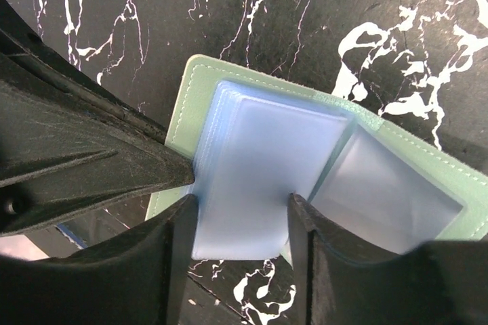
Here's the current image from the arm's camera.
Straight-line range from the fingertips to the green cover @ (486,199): 4.3 in.
